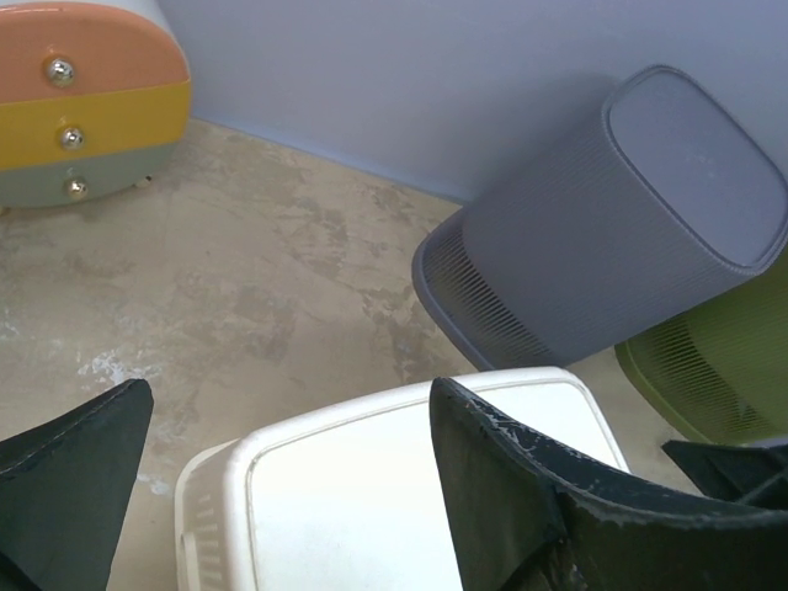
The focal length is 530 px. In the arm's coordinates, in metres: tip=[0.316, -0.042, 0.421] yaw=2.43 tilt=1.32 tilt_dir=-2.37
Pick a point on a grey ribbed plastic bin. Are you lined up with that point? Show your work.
Grey ribbed plastic bin: pixel (639, 221)
Going straight down, the gripper lands at: (166, 509)
Offset right in the picture ≈ 0.339 m
Offset up in the picture ≈ 0.215 m
Picture right, in the arm's axes = (cos(yaw), sin(yaw)) = (cos(2.43), sin(2.43)) = (-0.757, 0.653)
Picture up, in the arm's axes = (-sin(yaw), cos(yaw)) = (-0.653, -0.757)
Move = offset right * picture right + offset up * picture up = 0.339 * (-0.757, 0.653) + 0.215 * (-0.653, -0.757) = (-0.397, 0.059) m
Target = tip + move = (0.316, -0.042) + (-0.397, 0.059) = (-0.081, 0.017) m
Length of the move = sqrt((-0.397)^2 + 0.059^2) = 0.401 m
Lined up (within 0.02 m)? 0.401 >= 0.02, so no
